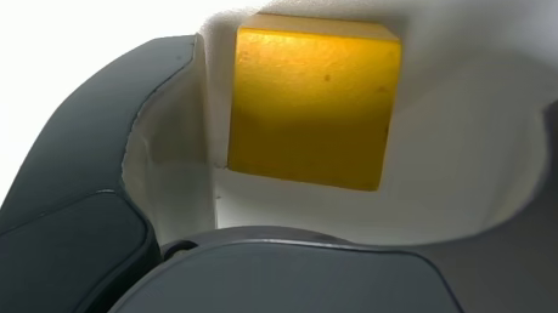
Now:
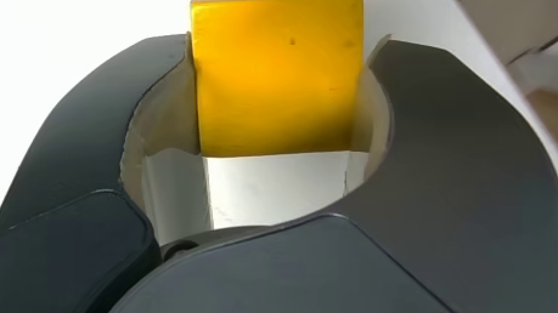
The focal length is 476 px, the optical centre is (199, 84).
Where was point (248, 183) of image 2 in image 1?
out of view
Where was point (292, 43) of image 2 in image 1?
moved
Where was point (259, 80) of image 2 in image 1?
moved
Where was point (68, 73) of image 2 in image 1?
out of view
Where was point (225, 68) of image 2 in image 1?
moved
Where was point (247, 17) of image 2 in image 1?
moved
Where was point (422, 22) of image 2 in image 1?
out of view
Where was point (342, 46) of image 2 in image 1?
moved
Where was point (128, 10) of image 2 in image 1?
out of view
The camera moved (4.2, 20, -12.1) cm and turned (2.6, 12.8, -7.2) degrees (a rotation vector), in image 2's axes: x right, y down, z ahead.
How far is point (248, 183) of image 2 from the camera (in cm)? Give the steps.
Same point in image 1: out of view, so can't triangulate
Depth by eye ≈ 33.0 cm
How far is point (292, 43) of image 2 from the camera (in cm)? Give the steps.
Same point in image 1: it moved, so can't triangulate
Depth by eye ≈ 10.6 cm
